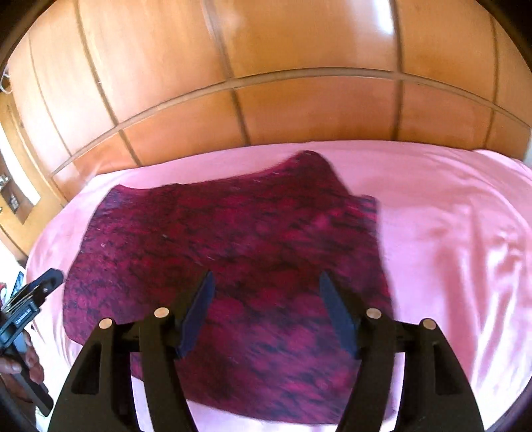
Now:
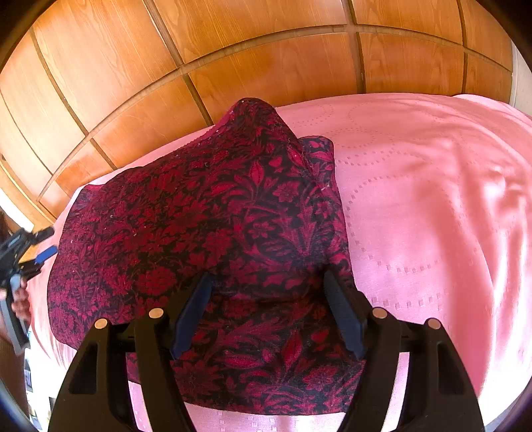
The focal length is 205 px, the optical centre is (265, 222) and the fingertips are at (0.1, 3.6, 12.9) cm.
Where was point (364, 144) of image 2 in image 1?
[399, 204]
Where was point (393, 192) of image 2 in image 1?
[418, 254]
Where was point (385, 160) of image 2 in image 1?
[416, 223]
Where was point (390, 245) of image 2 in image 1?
[409, 300]
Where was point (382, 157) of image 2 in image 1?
[414, 220]
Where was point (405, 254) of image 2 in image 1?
[419, 309]
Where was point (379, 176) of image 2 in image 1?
[409, 238]
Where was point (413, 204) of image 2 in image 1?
[431, 267]
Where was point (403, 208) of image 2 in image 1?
[423, 270]
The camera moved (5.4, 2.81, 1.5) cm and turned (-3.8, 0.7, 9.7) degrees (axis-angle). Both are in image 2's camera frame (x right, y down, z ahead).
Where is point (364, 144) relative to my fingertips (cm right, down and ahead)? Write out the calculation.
Match in image 1: (399, 204)
Lens distortion: too large to triangulate
Depth by eye ≈ 25.7 cm
Right of the camera ≈ 14.4 cm
Down from the camera ≈ -11.4 cm
Offset = (right, down, depth) - fingertips = (14.4, -11.4, 25.7) - (0.1, 3.6, 12.9) = (14.3, -15.0, 12.8) cm
Would the fingertips close on that exact spot? no
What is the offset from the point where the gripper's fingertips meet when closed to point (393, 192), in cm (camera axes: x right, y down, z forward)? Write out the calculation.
Match in image 1: (418, 254)
Lens distortion: too large to triangulate
Depth by eye ≈ 20.7 cm
Right of the camera ≈ 15.3 cm
Down from the camera ≈ -3.6 cm
Offset = (right, down, depth) - fingertips = (15.3, -3.6, 20.7) - (0.1, 3.6, 12.9) = (15.2, -7.2, 7.8) cm
Would the fingertips close on that exact spot? no
